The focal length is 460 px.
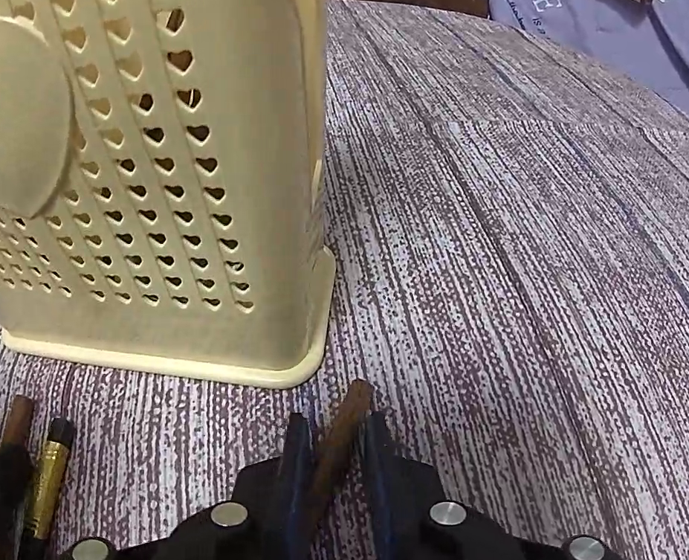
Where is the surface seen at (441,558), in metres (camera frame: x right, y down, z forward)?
(0.017, 0.048, 0.068)

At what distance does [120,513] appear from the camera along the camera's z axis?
0.109 metres

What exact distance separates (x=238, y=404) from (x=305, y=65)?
100 millimetres

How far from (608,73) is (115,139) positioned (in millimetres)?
414

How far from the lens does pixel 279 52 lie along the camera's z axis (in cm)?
6.7

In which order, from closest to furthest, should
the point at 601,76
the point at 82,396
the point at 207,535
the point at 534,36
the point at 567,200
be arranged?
1. the point at 207,535
2. the point at 82,396
3. the point at 567,200
4. the point at 601,76
5. the point at 534,36

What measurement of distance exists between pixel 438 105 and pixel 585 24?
41.5cm

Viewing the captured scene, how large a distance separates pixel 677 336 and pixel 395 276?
120 mm

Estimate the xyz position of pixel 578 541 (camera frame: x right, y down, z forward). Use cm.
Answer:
(4.3, 4.6, 6.4)

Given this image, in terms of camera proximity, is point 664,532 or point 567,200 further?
point 567,200

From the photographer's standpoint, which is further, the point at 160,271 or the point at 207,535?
the point at 160,271

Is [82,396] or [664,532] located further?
[82,396]

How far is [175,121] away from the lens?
0.072 m

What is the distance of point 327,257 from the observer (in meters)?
0.169

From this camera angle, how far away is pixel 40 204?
8.8cm

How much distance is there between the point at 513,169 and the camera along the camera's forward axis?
0.220 metres

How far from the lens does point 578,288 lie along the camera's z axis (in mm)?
166

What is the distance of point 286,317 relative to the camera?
121 millimetres

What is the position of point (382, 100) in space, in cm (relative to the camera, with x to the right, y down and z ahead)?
(2.3, -11.0, 26.5)

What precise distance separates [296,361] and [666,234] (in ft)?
0.625

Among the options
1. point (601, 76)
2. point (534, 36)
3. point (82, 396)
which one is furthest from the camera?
point (534, 36)

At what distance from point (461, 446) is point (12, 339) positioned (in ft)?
0.557

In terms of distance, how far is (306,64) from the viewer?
0.258 feet
